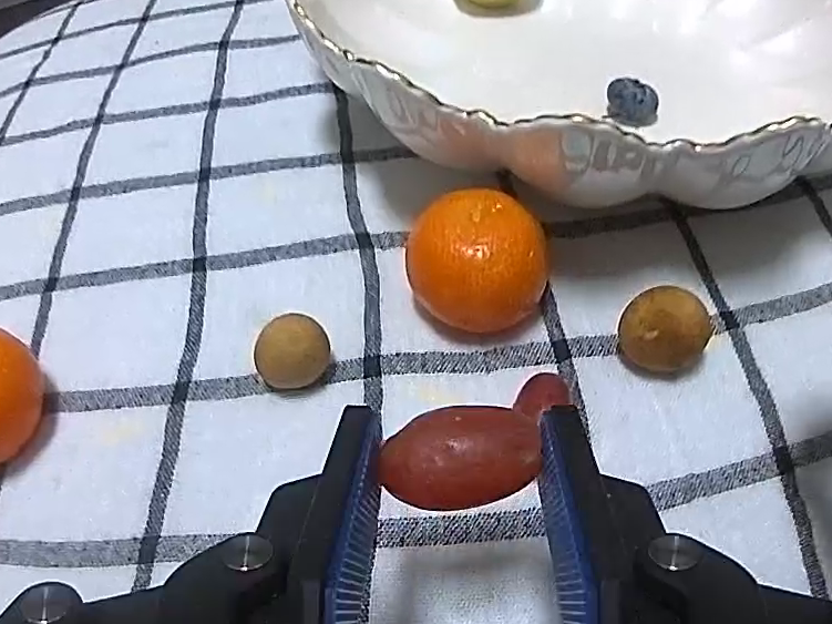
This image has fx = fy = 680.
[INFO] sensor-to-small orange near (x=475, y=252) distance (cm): 20
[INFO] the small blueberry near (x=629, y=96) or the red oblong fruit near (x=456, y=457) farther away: small blueberry
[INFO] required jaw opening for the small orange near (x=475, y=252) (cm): 4
